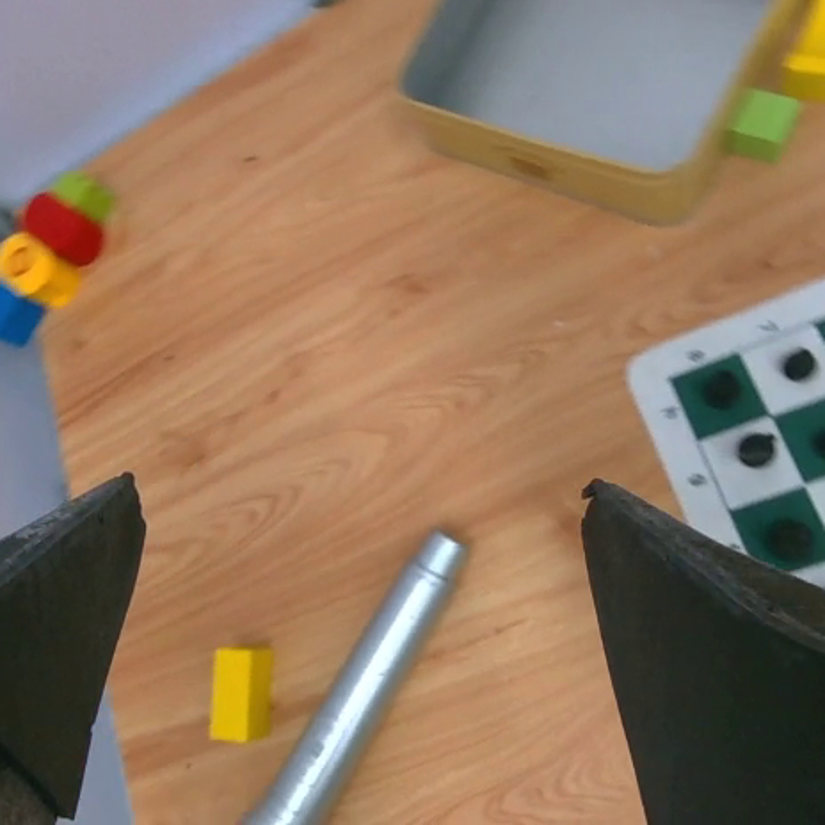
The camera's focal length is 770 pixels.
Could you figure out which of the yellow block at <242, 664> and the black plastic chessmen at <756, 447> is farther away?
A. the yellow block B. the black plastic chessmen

A

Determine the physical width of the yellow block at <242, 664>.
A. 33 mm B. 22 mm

A

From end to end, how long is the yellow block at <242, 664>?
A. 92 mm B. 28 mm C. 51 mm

C

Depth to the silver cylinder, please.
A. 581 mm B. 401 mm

B

